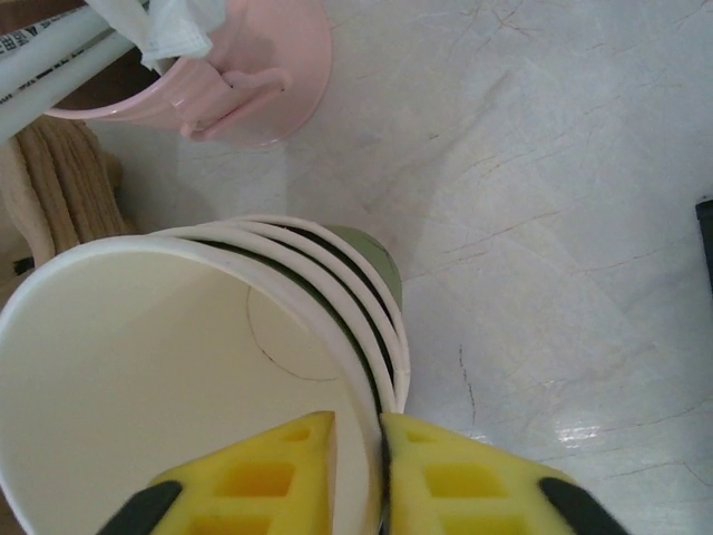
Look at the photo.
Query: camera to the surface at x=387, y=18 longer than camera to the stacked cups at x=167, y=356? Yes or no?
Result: yes
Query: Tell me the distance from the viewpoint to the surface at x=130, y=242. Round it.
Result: roughly 8 centimeters
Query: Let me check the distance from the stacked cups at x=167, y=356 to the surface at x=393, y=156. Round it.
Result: roughly 15 centimeters
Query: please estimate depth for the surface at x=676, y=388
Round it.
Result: roughly 22 centimeters
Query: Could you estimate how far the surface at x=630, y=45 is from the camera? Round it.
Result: roughly 20 centimeters
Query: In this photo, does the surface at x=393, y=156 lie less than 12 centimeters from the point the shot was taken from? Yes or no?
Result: no
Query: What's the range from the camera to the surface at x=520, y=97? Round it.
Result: roughly 21 centimeters
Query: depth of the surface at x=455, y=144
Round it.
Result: roughly 22 centimeters
